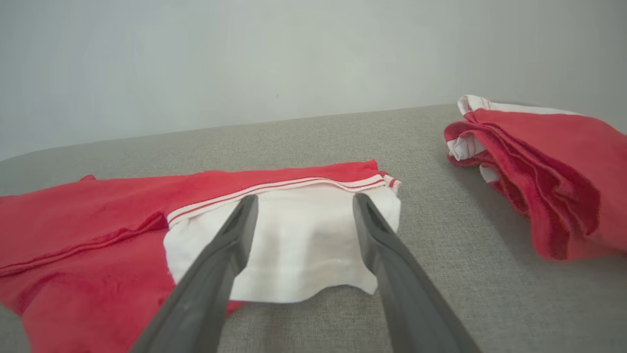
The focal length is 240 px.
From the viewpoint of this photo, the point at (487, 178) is 19.6 centimetres away.
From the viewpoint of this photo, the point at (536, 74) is 40.7 centimetres away.
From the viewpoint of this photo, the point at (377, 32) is 41.3 centimetres away.
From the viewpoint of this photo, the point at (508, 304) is 12.9 centimetres away.
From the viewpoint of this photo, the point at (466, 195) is 19.1 centimetres away.
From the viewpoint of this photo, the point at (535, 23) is 36.4 centimetres away.
